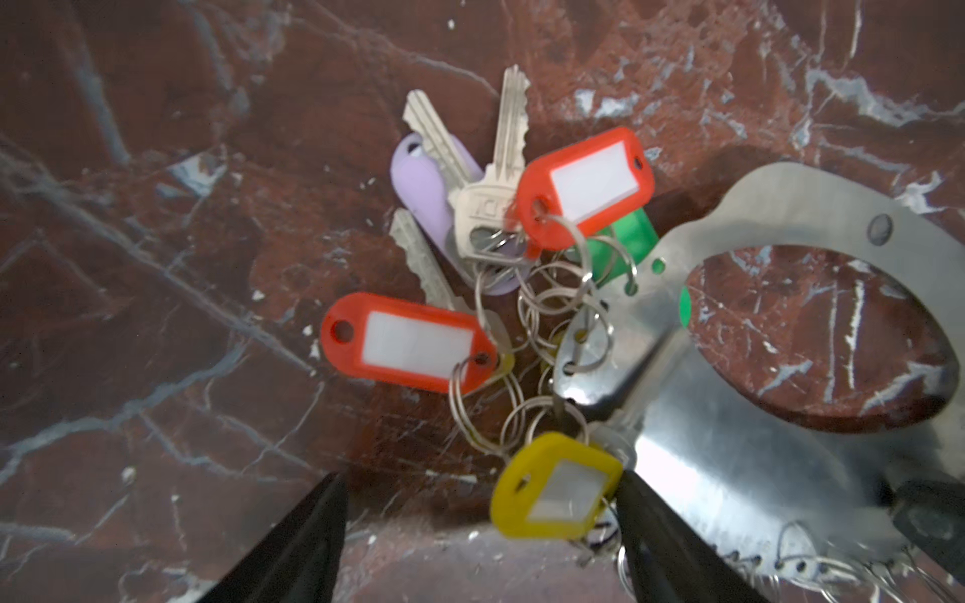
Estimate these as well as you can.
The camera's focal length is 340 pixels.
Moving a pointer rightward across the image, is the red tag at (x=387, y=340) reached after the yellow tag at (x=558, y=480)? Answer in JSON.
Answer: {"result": "no"}
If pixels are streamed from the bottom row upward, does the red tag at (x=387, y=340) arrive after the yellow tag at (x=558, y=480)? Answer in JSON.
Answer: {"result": "yes"}
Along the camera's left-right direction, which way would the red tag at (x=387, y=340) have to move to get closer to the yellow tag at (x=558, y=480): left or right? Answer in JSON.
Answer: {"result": "right"}
